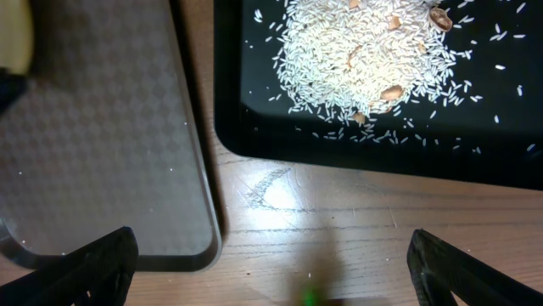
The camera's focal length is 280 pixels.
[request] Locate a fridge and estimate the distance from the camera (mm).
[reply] I can't find the fridge in this picture.
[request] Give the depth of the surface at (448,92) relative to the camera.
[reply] 215 mm
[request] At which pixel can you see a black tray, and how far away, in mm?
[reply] (255,120), 247 mm
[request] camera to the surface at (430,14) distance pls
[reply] 197 mm
